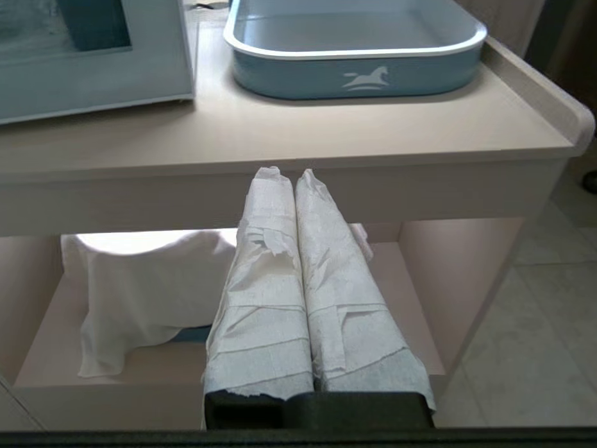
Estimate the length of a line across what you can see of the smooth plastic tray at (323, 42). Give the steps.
Physical span ≈ 31.1 cm
Endpoints: (228, 42), (482, 42)
Span in pixels = 482 - 228 = 254 px
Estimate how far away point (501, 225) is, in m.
0.567
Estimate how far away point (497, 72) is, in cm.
54.8
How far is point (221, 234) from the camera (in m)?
0.695
